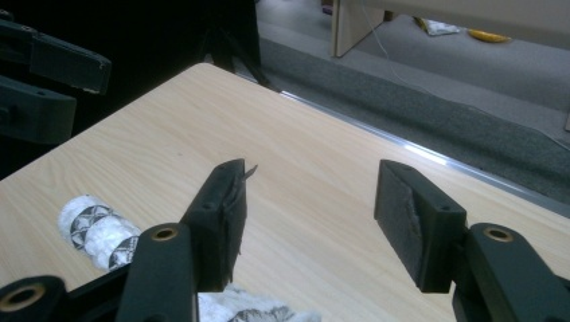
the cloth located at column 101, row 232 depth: 147 millimeters
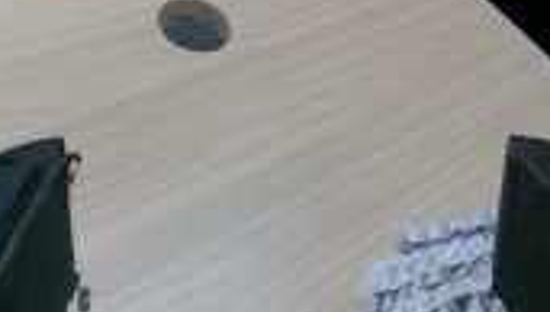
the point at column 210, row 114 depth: 415 millimeters
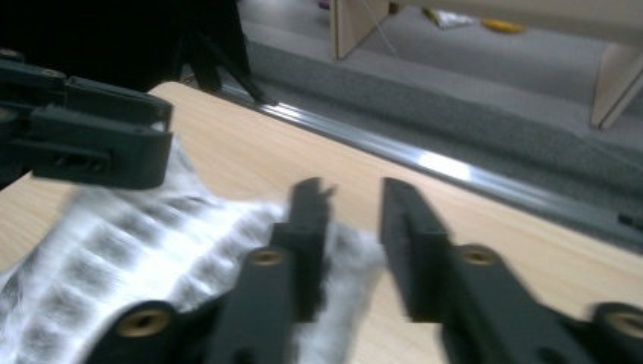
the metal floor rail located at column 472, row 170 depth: 1181 millimeters
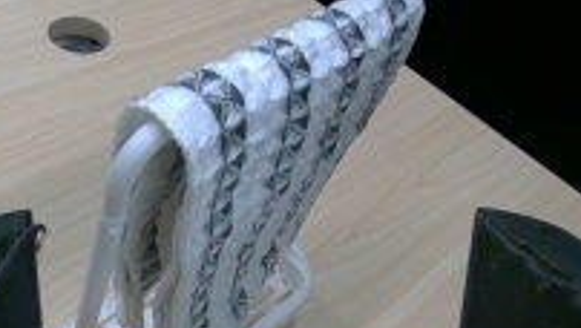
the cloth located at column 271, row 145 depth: 195 millimeters
